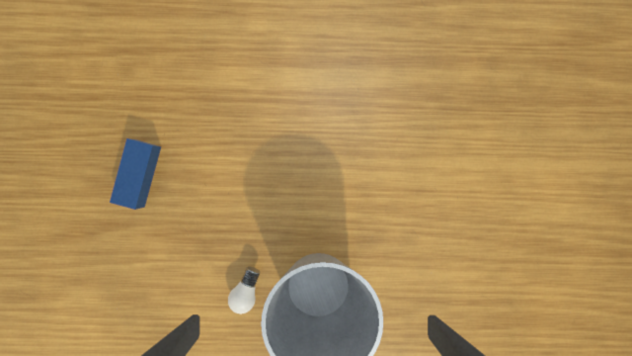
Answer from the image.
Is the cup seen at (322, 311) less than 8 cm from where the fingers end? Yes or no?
no
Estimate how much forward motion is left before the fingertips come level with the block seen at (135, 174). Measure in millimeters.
157
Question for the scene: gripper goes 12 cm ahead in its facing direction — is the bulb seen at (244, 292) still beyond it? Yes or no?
yes
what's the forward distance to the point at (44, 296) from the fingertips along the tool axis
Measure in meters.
0.177
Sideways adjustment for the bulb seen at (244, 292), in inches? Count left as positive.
2.4
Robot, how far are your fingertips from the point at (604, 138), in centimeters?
35.3
